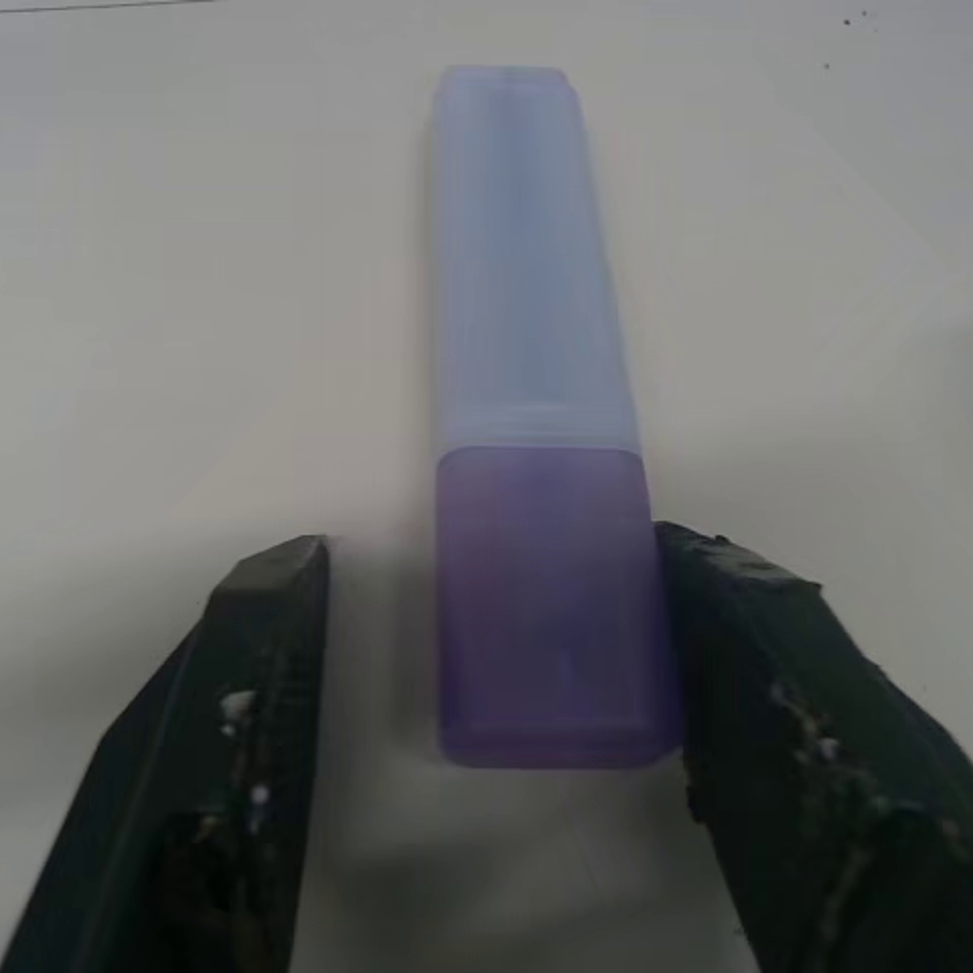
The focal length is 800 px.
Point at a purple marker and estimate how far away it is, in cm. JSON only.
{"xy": [552, 619], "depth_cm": 8.7}
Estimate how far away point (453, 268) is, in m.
0.12
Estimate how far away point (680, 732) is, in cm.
8.5
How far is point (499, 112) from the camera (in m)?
0.13
